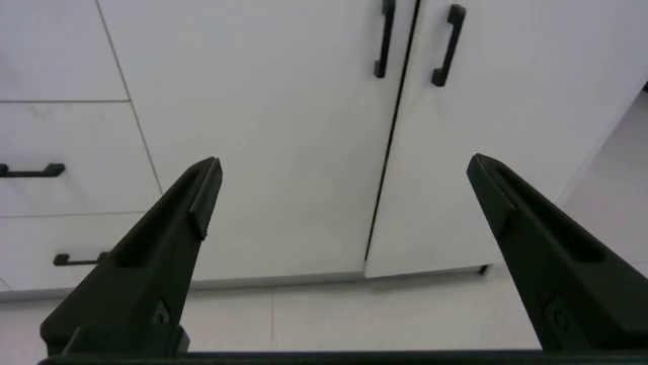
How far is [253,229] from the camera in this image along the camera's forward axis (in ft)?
2.134

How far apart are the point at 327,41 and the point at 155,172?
34.7cm

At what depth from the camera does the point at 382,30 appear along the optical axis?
447 mm

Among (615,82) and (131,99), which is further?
(615,82)

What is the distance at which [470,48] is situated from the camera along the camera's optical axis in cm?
47.6

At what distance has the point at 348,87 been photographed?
0.492 meters

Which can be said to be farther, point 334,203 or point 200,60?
point 334,203

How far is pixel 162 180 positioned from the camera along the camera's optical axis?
55.8 cm

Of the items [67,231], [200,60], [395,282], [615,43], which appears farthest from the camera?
[395,282]

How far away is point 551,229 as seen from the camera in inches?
3.70

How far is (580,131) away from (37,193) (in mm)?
947

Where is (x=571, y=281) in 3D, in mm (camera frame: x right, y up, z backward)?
(58, -22, -79)

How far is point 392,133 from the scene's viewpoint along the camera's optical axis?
1.825 feet

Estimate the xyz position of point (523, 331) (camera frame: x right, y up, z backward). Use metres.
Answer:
(0.475, -0.338, -0.790)

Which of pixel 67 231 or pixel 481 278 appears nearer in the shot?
pixel 67 231

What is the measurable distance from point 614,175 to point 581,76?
109.4 cm

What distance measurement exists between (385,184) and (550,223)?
1.713 feet

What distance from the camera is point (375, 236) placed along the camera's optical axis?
0.701m

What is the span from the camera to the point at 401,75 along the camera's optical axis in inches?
19.43

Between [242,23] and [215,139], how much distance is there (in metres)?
0.178

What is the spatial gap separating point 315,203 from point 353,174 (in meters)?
0.092

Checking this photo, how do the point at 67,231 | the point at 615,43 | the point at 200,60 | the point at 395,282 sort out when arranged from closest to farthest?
the point at 200,60 → the point at 615,43 → the point at 67,231 → the point at 395,282

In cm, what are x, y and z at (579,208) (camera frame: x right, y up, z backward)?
(89.9, -6.7, -116.7)
